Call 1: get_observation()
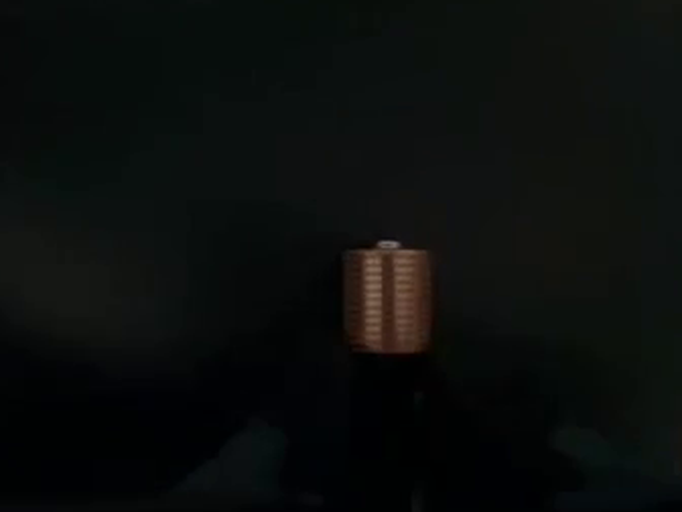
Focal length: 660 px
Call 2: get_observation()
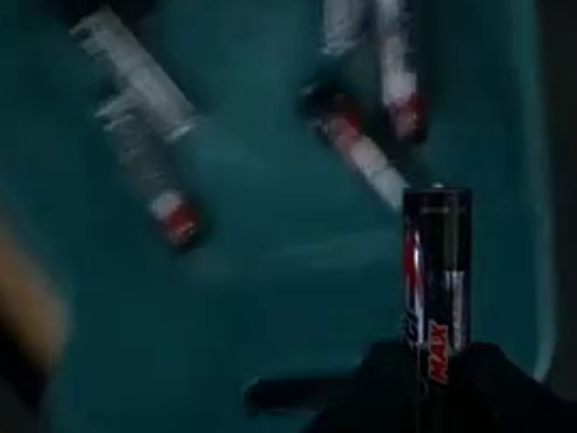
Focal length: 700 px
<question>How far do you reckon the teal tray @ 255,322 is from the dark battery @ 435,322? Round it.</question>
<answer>Straight line: 0.09 metres.</answer>
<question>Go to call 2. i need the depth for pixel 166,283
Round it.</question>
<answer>0.18 metres from the camera.</answer>
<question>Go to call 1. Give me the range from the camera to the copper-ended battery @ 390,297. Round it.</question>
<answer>I'd say 0.10 metres.</answer>
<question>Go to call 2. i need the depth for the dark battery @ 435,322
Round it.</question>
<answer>I'd say 0.09 metres.</answer>
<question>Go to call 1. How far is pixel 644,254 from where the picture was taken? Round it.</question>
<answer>0.11 metres from the camera.</answer>
